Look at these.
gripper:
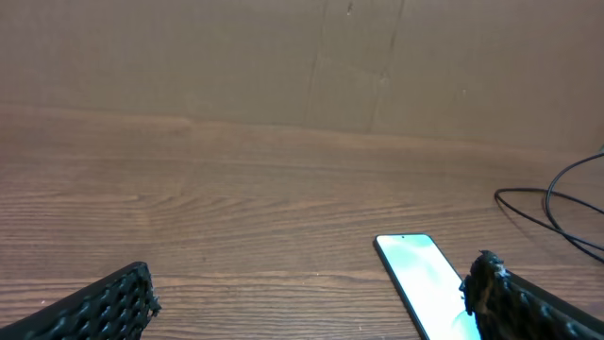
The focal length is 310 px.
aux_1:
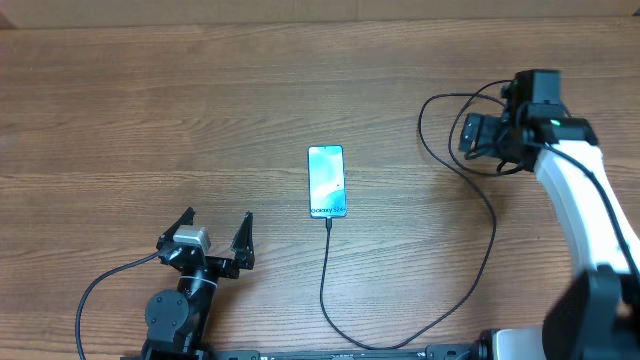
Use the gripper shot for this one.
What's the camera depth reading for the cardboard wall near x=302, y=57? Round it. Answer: 56 cm.
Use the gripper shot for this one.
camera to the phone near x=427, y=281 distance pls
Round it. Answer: 32 cm.
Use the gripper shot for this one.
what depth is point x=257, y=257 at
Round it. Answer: 32 cm.
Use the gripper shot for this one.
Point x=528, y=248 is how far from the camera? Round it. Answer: 40 cm.
